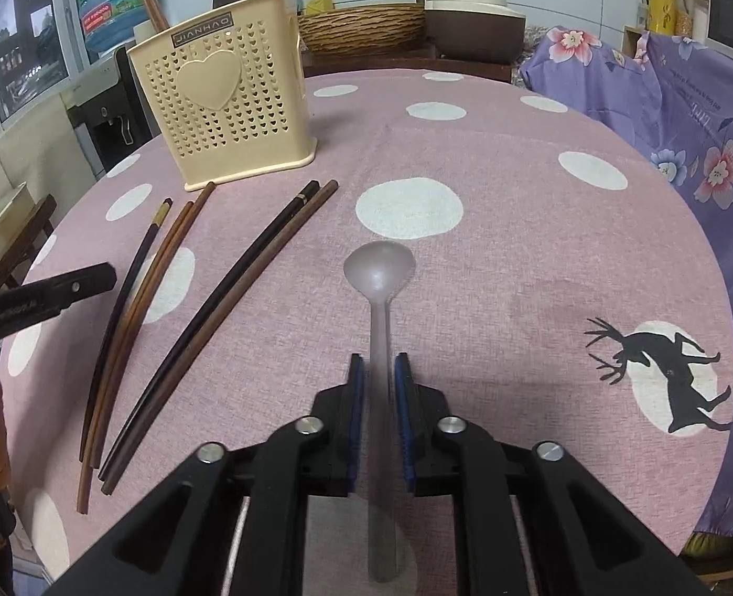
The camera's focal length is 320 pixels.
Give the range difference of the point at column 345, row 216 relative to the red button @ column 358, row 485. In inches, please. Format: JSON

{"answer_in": null}

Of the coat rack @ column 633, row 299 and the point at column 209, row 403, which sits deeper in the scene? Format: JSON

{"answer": null}

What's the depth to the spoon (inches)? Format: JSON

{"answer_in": 6.5}

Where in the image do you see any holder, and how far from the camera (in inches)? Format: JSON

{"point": [231, 95], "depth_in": 7.8}

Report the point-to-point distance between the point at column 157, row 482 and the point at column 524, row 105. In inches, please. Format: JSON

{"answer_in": 19.9}

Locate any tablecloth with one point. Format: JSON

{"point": [535, 268]}

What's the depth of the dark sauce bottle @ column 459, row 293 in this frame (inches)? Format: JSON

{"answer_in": null}

